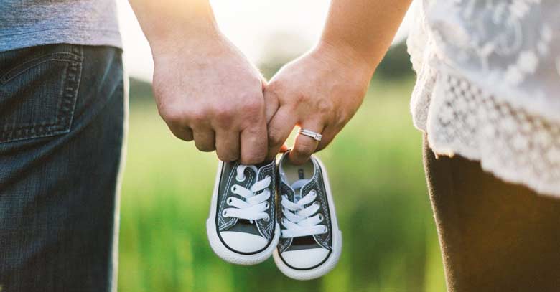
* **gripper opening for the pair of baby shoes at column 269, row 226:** 12.0 cm
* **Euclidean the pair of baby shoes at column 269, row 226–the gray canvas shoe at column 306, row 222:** 4.0 cm
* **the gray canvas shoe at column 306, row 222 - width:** 5.0 cm
